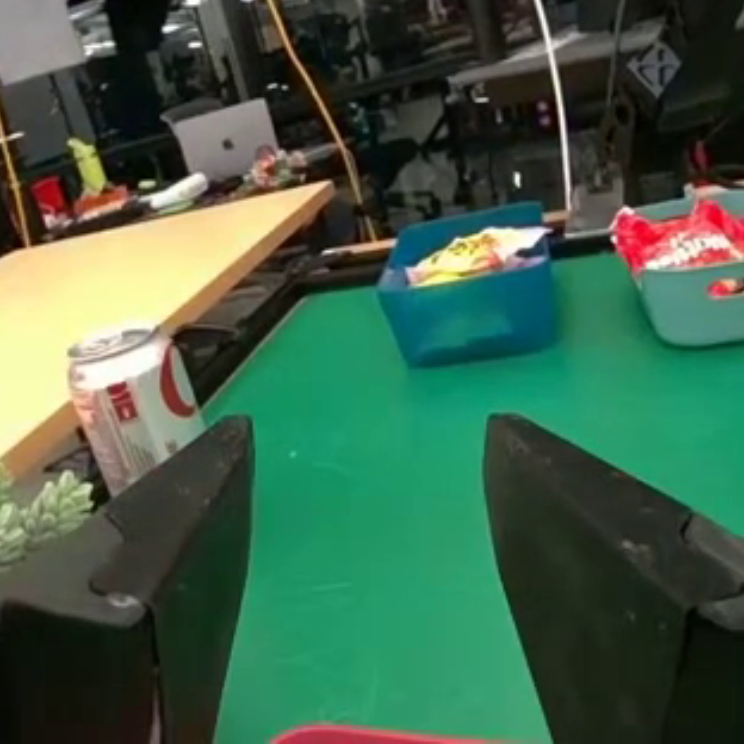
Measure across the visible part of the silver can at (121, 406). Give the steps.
Real size: about 6.3 cm
Endpoints: (81, 424), (187, 379)
Size in the image = sqrt((187 - 81)^2 + (424 - 379)^2) = 115 px
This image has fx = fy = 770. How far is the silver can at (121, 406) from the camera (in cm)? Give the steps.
Depth = focal length * real size / size in the image = 770 * 6.3 / 115 = 42.2 cm
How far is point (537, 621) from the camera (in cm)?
8.6
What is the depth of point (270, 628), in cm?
36.4
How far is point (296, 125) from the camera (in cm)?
285.6
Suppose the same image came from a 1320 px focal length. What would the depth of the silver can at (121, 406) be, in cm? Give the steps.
Depth = focal length * real size / size in the image = 1320 * 6.3 / 115 = 72.3 cm
